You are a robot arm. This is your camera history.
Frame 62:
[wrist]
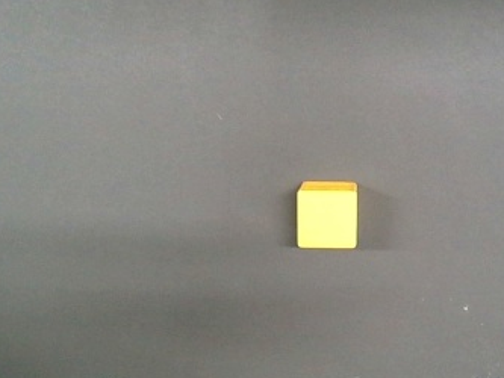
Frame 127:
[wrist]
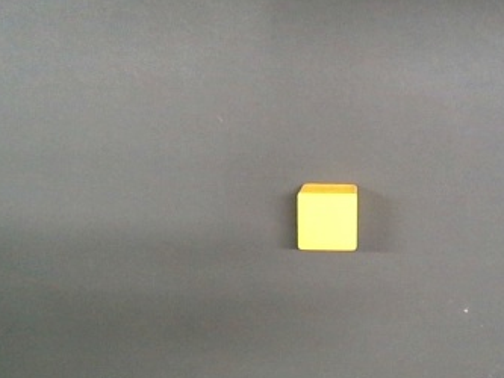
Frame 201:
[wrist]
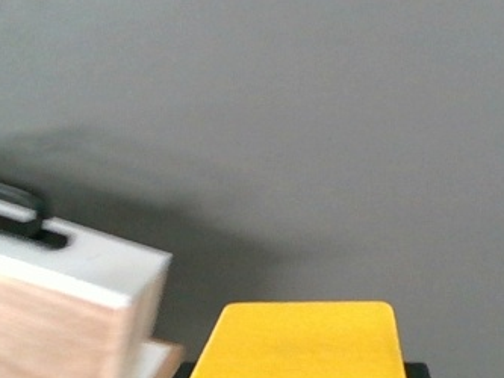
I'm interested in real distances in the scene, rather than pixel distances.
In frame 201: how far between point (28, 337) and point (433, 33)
About 41.3 cm.
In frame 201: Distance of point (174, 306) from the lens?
About 59.2 cm.
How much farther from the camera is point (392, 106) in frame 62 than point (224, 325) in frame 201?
36.1 cm.
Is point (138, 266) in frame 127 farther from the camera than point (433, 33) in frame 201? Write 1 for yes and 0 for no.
1
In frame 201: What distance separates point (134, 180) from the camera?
About 56.0 cm.
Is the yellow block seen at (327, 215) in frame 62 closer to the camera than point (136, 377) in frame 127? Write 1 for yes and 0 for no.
1
